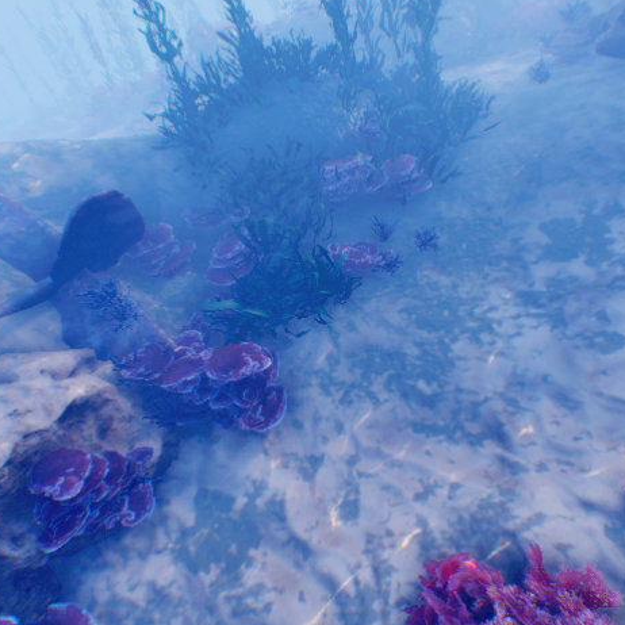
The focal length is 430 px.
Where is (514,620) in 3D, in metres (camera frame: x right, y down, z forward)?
(1.86, 2.83, 3.93)

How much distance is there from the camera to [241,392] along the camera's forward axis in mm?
6684

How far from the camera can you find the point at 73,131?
28.0 m

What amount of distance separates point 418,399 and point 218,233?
6024 millimetres

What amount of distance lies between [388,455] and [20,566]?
16.0 feet

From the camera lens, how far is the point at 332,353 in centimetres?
778

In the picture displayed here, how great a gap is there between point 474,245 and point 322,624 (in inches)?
265

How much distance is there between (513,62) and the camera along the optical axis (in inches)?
583

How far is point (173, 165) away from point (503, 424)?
927 cm

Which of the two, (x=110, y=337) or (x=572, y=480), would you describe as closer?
(x=572, y=480)

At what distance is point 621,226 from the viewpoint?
23.9 ft

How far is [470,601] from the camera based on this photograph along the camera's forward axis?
178 inches

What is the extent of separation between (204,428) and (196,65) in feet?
73.8

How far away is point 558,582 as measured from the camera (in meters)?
4.00

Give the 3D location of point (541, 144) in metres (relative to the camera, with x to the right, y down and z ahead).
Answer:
(5.06, -3.72, 9.35)

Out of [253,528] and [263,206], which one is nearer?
[253,528]

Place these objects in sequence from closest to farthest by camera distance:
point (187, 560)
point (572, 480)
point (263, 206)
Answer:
point (572, 480), point (187, 560), point (263, 206)

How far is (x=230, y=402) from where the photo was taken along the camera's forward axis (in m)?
7.00

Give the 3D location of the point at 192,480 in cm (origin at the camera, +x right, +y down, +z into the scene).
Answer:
(-183, 258, 674)

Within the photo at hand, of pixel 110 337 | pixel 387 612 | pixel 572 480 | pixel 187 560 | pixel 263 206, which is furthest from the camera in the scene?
pixel 263 206

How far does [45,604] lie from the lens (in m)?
5.58

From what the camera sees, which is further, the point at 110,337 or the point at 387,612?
the point at 110,337

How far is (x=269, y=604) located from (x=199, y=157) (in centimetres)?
912
